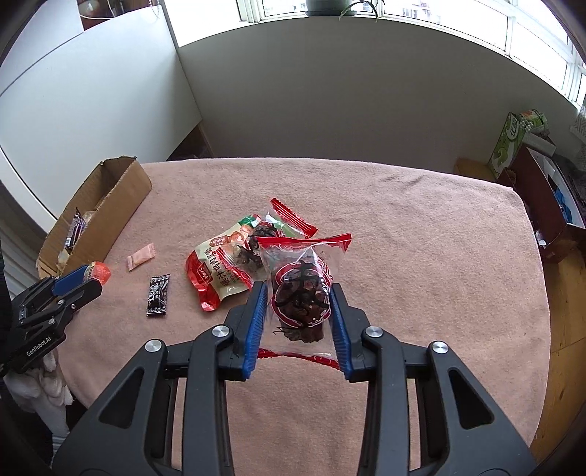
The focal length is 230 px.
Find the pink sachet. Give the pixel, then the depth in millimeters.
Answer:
[140, 256], 245 millimeters

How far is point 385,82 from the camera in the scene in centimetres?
51.7

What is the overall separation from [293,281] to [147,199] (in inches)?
13.07

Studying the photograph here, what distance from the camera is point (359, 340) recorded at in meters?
0.072

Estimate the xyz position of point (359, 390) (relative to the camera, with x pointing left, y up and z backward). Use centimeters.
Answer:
(-5.2, -12.7, -14.1)

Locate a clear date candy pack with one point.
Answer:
(301,289)

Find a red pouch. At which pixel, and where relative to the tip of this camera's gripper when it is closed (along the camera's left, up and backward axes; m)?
(215, 273), offset (0.076, -0.004, -0.077)

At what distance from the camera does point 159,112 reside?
54.6cm

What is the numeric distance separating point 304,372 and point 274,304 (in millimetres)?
100

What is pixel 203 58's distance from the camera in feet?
1.767

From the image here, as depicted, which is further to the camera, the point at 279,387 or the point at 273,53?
the point at 273,53

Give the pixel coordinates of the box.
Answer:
(98, 216)

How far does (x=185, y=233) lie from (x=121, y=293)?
4.81 inches

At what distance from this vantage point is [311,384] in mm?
151

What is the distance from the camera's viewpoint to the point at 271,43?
48.4cm

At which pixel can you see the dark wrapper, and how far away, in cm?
(158, 294), 20.5 cm

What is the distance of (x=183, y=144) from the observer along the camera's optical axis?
0.803 m

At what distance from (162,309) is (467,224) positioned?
35.7 centimetres

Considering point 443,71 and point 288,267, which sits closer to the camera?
point 288,267

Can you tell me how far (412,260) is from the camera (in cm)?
20.1

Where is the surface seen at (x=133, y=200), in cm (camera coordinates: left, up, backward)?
(25.9, 4.9, -29.5)

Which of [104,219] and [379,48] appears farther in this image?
[379,48]
